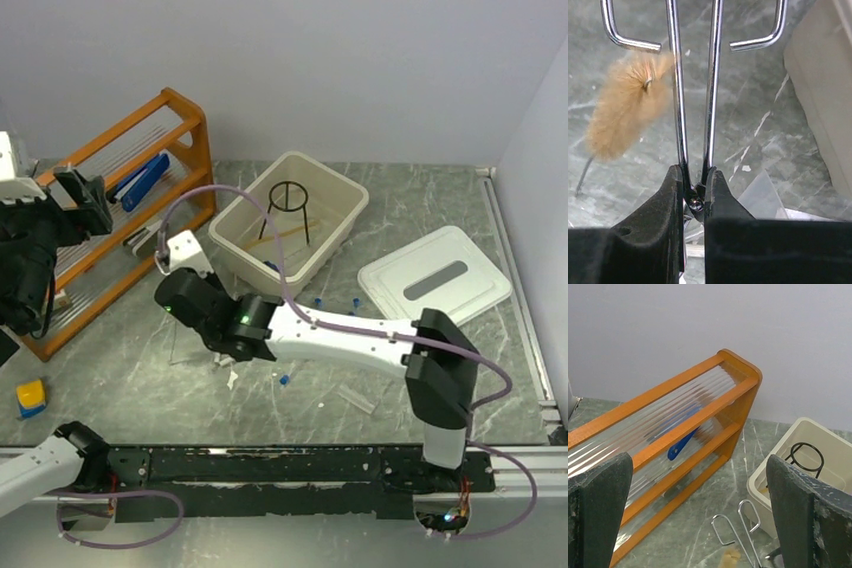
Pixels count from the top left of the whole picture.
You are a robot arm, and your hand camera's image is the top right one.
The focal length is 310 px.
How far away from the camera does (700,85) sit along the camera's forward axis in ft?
0.996

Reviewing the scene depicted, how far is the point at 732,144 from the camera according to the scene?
304 millimetres

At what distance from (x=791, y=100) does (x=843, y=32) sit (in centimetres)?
12.6

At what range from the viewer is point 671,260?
0.090m

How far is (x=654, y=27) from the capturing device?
11.85 inches

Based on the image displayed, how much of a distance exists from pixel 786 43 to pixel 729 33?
0.063m

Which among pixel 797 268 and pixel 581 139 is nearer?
pixel 797 268

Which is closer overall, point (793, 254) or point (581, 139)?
point (793, 254)

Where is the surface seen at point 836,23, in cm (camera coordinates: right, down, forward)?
(8.5, -7.9, 20.1)

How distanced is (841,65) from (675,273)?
0.183 meters

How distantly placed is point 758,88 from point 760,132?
1.76 inches

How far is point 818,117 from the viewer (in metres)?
0.282

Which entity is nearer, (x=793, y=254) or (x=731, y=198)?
(x=793, y=254)

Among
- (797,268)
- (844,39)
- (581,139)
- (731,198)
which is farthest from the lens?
(581,139)

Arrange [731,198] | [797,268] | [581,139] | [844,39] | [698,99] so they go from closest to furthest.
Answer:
[797,268]
[731,198]
[844,39]
[581,139]
[698,99]

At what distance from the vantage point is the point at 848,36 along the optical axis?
193 mm

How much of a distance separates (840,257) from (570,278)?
2.9 cm

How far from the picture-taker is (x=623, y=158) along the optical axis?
0.283 meters

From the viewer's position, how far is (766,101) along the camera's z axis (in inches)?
12.40

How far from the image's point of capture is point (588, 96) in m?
0.284

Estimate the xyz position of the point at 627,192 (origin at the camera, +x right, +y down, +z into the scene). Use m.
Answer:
(-0.076, 0.047, 0.282)

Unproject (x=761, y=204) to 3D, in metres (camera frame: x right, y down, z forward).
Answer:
(0.051, 0.062, 0.304)

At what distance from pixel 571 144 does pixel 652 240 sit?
24.1 cm
